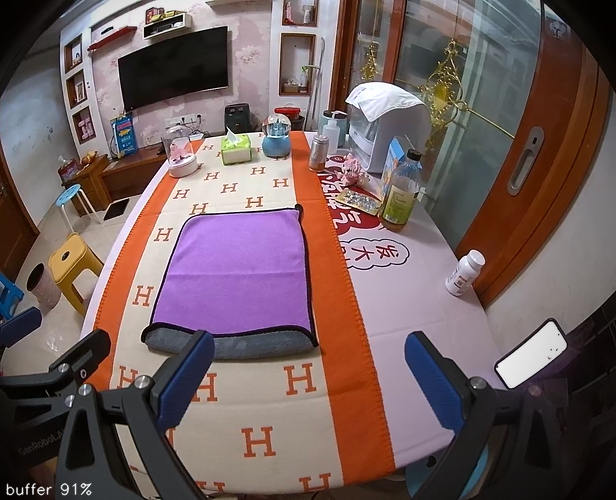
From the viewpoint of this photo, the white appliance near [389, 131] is 0.587 m away.
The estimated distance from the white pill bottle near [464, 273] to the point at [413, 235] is 0.186 m.
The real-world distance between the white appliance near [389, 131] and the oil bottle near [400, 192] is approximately 0.266 m.
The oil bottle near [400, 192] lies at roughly 0.470 m from the camera.
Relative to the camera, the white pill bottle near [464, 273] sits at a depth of 0.392 m.
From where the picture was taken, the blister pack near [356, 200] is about 0.607 m away.
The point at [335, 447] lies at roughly 0.256 m from the camera.
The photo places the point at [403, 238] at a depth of 0.539 m.
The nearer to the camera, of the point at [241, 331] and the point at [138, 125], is the point at [241, 331].
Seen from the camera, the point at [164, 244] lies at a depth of 0.472 m.
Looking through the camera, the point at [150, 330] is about 0.312 m away.
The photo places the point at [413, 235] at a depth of 0.549 m.
